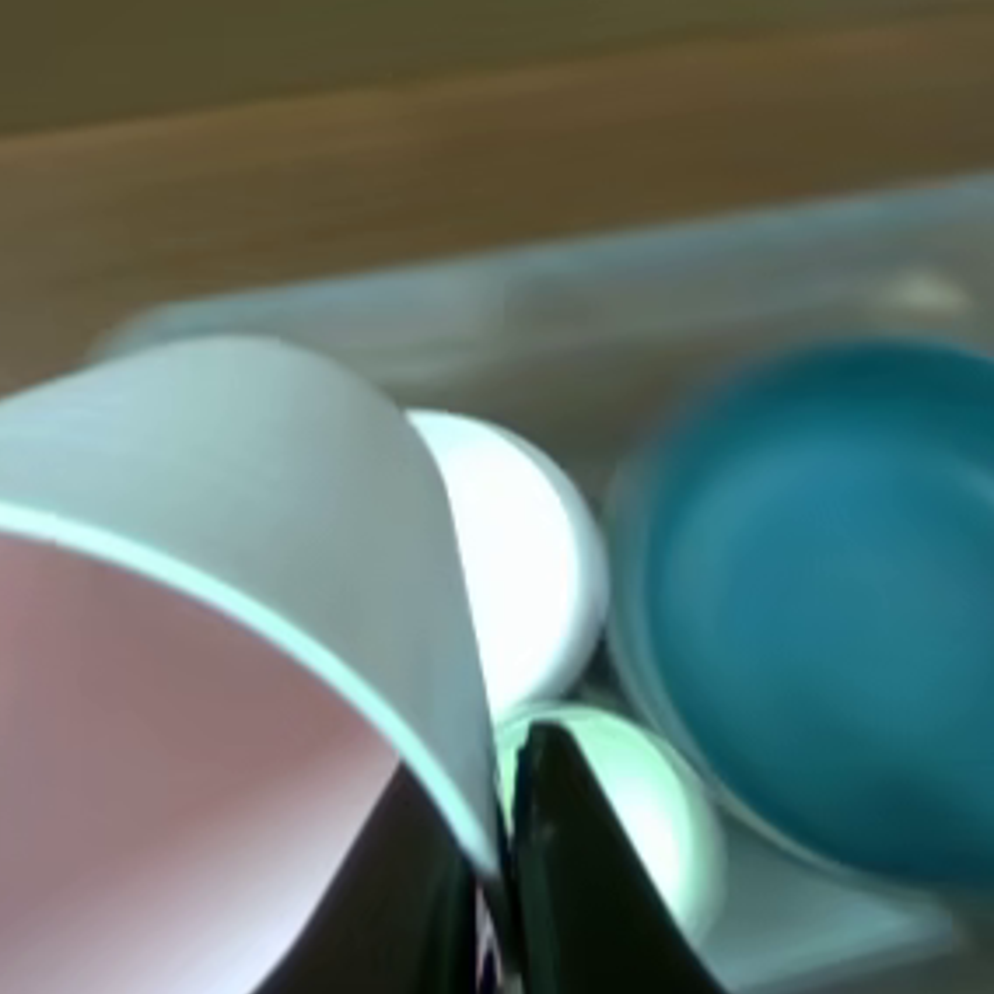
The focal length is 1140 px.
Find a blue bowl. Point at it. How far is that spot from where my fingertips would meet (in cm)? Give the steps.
Where the fingertips would meet: pixel (495, 776), depth ≈ 9.5 cm
Blue bowl: pixel (911, 621), depth ≈ 43.1 cm
Forward = object depth − fingertip depth = 43.1 − 9.5 = 33.6 cm
Right of the fingertips ≈ 15.5 cm
Down from the fingertips ≈ 6.0 cm
Straight-line distance = √(forward² + right² + down²) = √(33.6² + 15.5² + 6.0²) = 37.5 cm
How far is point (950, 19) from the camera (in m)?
0.624
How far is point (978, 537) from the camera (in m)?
0.441
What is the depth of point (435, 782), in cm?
7.8
